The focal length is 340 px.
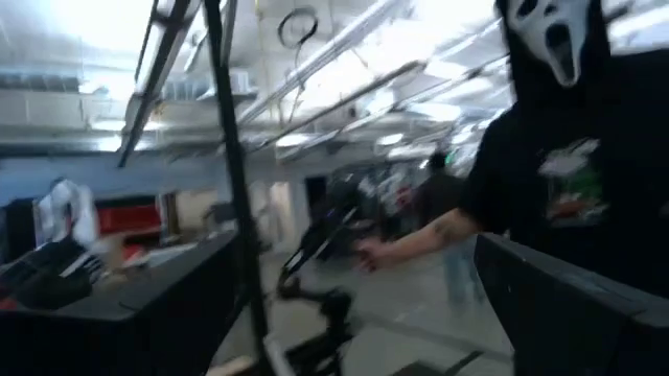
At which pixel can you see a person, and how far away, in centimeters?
[544,179], 50.2 centimeters

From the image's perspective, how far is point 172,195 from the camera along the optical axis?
3.585m

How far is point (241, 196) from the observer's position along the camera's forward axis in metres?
0.820

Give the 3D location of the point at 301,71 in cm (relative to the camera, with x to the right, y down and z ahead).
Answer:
(-32.0, -108.6, 307.5)

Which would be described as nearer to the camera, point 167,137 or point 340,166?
point 167,137

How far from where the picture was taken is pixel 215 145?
3862 millimetres

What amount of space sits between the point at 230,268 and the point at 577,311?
0.083 m

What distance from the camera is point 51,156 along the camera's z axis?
3.278 m

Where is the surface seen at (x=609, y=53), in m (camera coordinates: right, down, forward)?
(0.383, -0.192, 0.470)

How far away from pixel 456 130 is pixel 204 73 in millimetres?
3008

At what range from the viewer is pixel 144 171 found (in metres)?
3.541

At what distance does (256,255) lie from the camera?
85.9 cm

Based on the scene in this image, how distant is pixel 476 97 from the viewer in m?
4.179

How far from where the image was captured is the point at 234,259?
0.096 metres

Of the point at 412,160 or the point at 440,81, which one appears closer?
the point at 440,81

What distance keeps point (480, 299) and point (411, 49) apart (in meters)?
2.496

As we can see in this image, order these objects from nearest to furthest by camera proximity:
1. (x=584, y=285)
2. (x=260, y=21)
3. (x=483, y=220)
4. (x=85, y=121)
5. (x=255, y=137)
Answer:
(x=584, y=285) → (x=483, y=220) → (x=260, y=21) → (x=85, y=121) → (x=255, y=137)

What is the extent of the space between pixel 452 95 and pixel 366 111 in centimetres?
106.7
